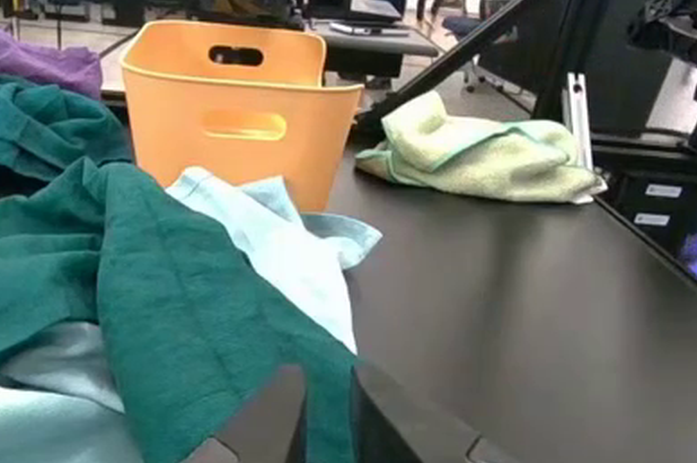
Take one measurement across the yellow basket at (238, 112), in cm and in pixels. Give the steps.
Actual size ≈ 16.3 cm
Edges: (126, 89), (347, 129)
Size in the image = sqrt((347 - 126)^2 + (129 - 89)^2) = 225 px
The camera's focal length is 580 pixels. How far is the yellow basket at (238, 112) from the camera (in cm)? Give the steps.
Depth = focal length * actual size / size in the image = 580 * 16.3 / 225 = 42.0 cm
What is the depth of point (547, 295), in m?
0.436
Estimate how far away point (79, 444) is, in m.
0.224
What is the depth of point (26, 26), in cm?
116.9
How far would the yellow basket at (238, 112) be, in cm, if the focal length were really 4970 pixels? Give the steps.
Depth = focal length * actual size / size in the image = 4970 * 16.3 / 225 = 360.0 cm
